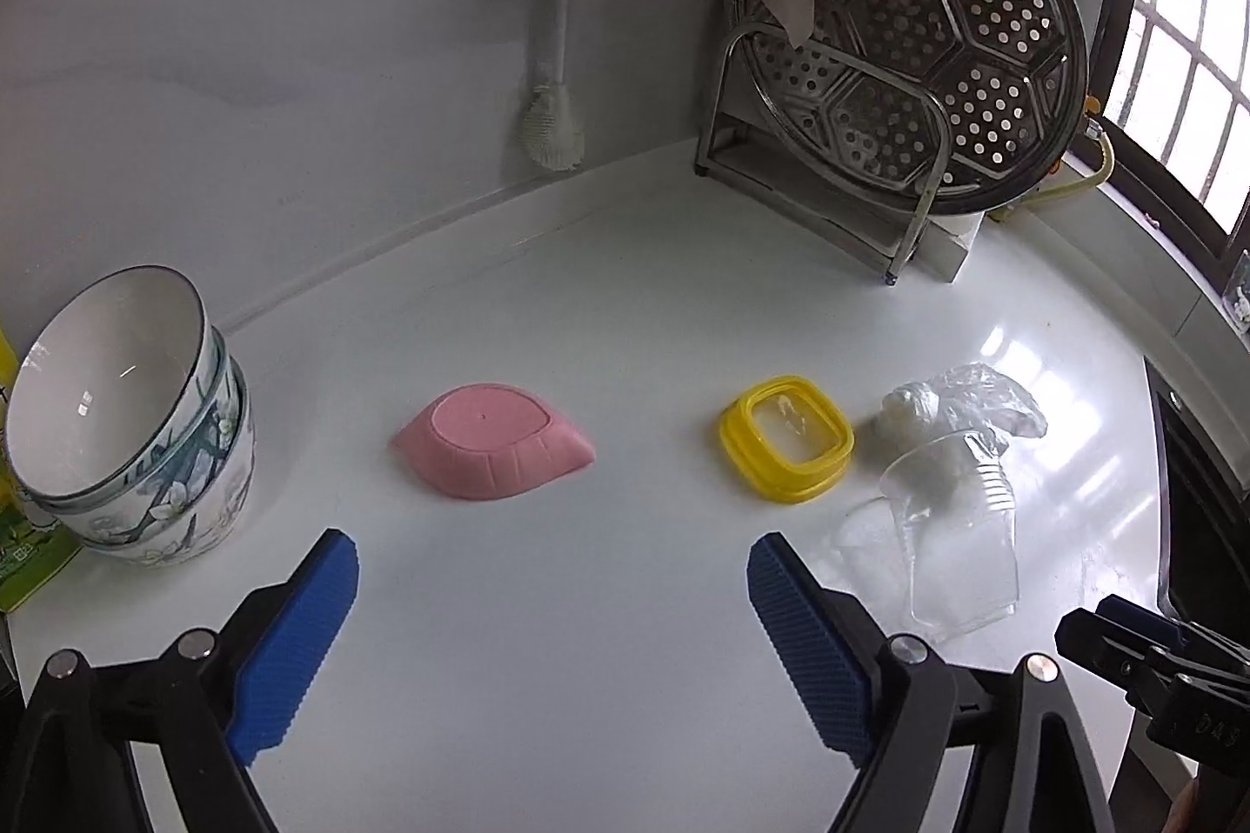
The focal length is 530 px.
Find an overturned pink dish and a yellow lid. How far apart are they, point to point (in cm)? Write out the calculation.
Overturned pink dish: at (493, 452), depth ~ 23.8 cm
Yellow lid: at (788, 436), depth ~ 27.5 cm
Offset across the image ~ 15.7 cm
Depth offset = 27.5 - 23.8 = 3.7 cm
Total distance = sqrt(offset across the image**2 + depth offset**2) = sqrt(15.7**2 + 3.7**2) = 16.1 cm
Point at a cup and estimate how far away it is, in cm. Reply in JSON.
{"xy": [945, 539], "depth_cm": 23.2}
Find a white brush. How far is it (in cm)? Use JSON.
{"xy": [554, 122], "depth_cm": 32.3}
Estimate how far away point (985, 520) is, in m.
0.238
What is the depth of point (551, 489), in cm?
25.2
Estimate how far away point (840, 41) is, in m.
0.312
